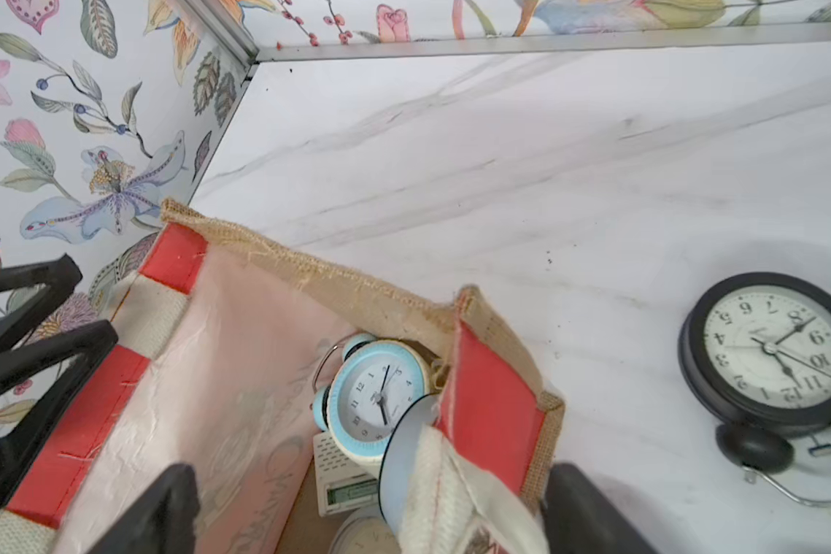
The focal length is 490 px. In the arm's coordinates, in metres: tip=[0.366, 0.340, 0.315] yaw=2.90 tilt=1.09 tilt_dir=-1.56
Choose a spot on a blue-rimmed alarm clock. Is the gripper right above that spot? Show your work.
Blue-rimmed alarm clock: at (381, 382)
Spot straight below the gripper: (572, 538)
Error right in the image ≈ -0.101 m
Error up in the image ≈ 0.086 m
Image right, in the arm's axes = (cos(yaw), sin(yaw)) = (cos(2.90), sin(2.90)) = (-0.971, 0.239)
Image up, in the arm's axes = (-sin(yaw), cos(yaw)) = (-0.239, -0.971)
Move = error right × image right + error up × image up = -0.101 × (-0.971, 0.239) + 0.086 × (-0.239, -0.971) = (0.078, -0.108) m
Goal = tip + move = (0.366, 0.340) + (0.078, -0.108) = (0.444, 0.232) m
Length of the move = √(0.078² + (-0.108)²) = 0.133 m
Lined up (within 0.02 m)? 0.133 ≥ 0.02, so no
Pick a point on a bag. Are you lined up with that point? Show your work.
Bag: at (230, 312)
Spot straight below the gripper: (572, 538)
Error right in the image ≈ -0.149 m
Error up in the image ≈ 0.104 m
Image right, in the arm's axes = (cos(yaw), sin(yaw)) = (cos(2.90), sin(2.90)) = (-0.971, 0.239)
Image up, in the arm's axes = (-sin(yaw), cos(yaw)) = (-0.239, -0.971)
Move = error right × image right + error up × image up = -0.149 × (-0.971, 0.239) + 0.104 × (-0.239, -0.971) = (0.120, -0.137) m
Goal = tip + move = (0.366, 0.340) + (0.120, -0.137) = (0.486, 0.203) m
Length of the move = √(0.120² + (-0.137)²) = 0.182 m
Lined up (within 0.02 m)? 0.182 ≥ 0.02, so no
